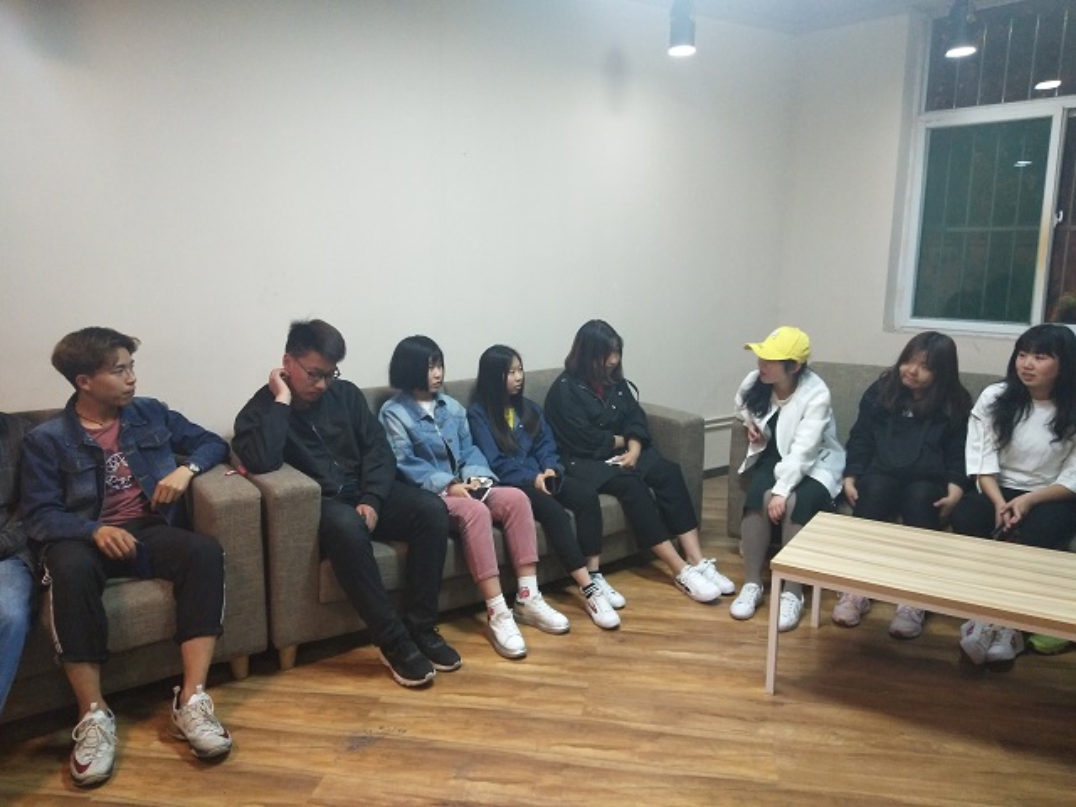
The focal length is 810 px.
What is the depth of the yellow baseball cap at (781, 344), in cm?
325.5
